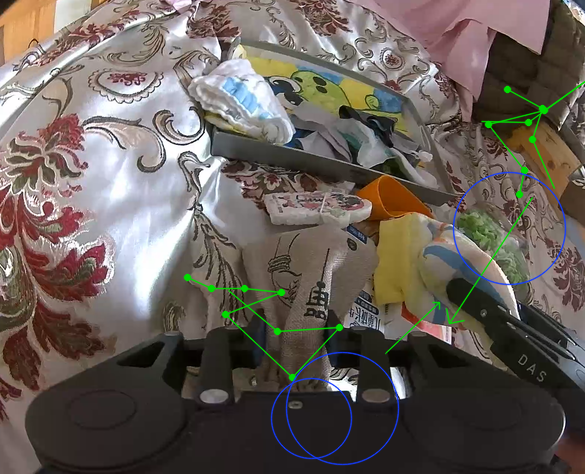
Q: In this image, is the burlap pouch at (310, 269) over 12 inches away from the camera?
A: Nope
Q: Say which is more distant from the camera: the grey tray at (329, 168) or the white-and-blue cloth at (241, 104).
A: The grey tray
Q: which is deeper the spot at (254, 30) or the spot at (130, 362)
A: The spot at (254, 30)
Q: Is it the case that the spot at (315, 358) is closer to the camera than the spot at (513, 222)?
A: Yep
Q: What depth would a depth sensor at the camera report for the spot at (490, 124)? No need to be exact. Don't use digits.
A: Twenty-five inches
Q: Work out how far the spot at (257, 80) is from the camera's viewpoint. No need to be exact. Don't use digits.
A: Ten inches
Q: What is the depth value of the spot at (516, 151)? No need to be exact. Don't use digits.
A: Twenty-three inches
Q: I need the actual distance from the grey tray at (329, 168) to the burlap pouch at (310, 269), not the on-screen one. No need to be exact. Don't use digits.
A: Seven inches
